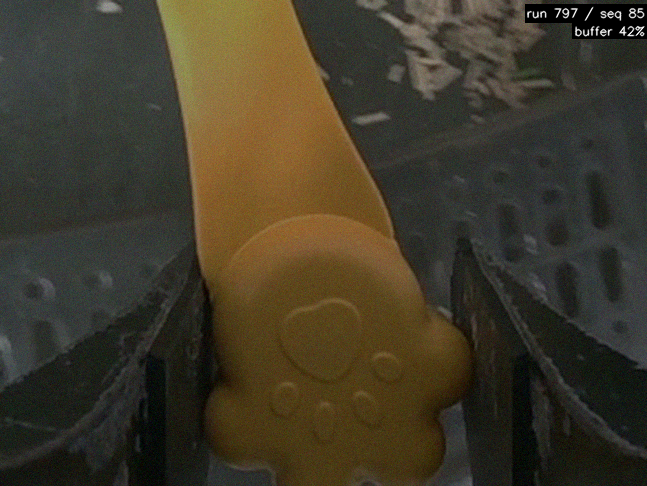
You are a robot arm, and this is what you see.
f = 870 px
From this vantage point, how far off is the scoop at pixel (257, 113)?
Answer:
0.120m
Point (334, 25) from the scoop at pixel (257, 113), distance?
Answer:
0.109m
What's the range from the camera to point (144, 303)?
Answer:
0.117m
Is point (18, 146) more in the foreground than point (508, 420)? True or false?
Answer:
false
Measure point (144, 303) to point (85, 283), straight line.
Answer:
0.044m
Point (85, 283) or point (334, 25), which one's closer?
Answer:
point (85, 283)
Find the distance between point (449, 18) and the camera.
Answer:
0.228m
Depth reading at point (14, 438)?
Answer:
0.075m
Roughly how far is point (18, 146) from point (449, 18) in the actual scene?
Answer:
0.116m
